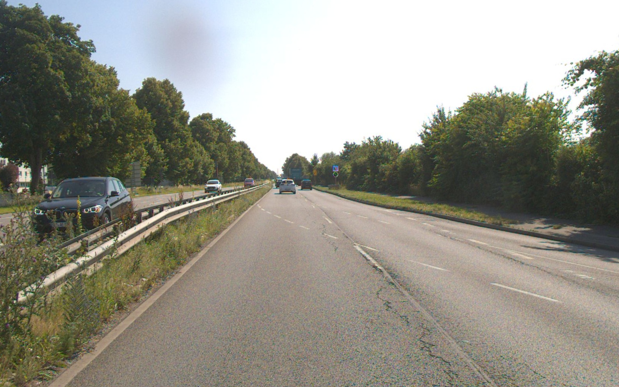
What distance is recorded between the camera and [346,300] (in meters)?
8.45

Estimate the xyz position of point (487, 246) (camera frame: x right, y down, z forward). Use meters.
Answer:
(4.42, 1.26, 16.31)

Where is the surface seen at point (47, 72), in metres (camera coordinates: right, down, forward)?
(-21.44, -9.45, 53.14)

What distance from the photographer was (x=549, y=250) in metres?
16.1

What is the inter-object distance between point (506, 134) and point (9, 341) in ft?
96.5

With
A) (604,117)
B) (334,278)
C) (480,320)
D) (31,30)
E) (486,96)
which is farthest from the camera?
(31,30)

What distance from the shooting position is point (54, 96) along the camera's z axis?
54.6 meters

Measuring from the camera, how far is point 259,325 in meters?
6.95

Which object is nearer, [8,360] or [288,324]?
[8,360]

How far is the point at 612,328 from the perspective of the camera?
7185 millimetres

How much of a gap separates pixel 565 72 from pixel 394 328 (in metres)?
17.1

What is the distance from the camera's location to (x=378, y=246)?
15361 mm

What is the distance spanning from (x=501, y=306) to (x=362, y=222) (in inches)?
607

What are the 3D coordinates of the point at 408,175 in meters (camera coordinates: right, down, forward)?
(8.92, -1.52, 59.27)

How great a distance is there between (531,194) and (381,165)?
40.8 m

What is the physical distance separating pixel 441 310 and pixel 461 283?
2360 millimetres

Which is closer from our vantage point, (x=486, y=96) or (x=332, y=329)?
(x=332, y=329)

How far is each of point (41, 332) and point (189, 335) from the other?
1.50m

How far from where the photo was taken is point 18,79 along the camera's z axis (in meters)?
52.9

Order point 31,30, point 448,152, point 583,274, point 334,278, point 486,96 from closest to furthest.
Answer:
point 334,278, point 583,274, point 486,96, point 448,152, point 31,30

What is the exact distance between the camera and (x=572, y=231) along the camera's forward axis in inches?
808

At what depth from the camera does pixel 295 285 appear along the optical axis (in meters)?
9.64

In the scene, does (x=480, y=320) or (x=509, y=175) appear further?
(x=509, y=175)
